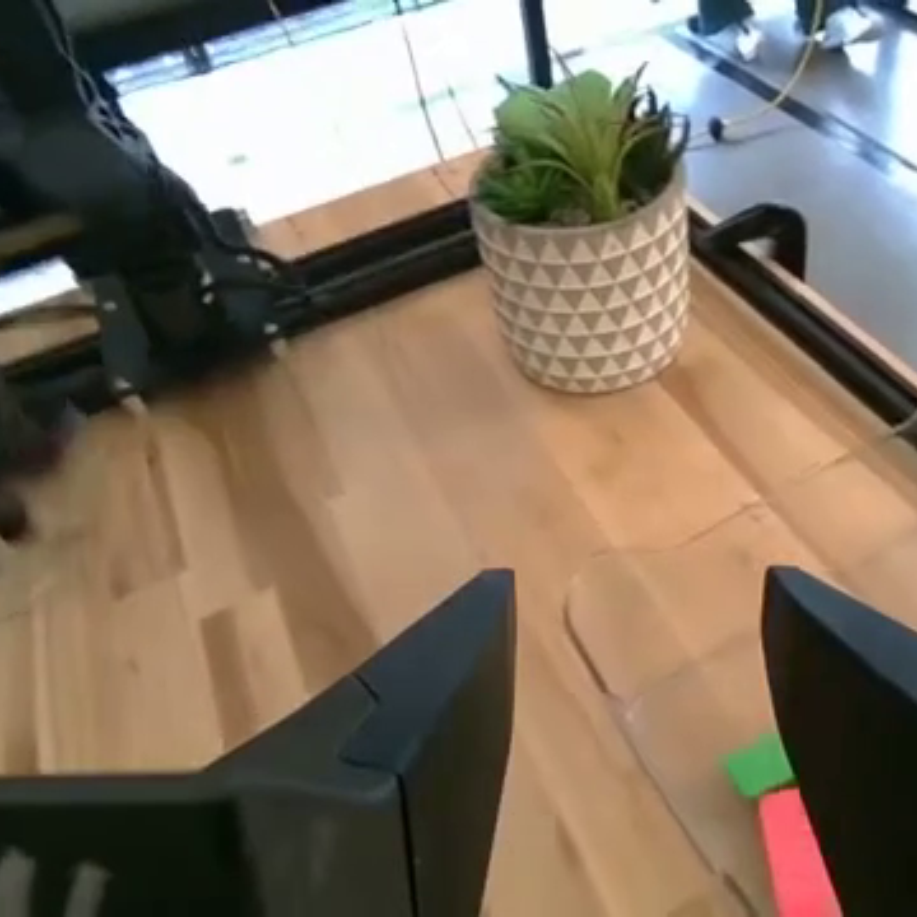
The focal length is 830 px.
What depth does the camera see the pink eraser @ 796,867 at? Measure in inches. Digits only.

13.2

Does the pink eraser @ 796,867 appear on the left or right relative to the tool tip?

right

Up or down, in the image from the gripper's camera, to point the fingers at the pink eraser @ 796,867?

down

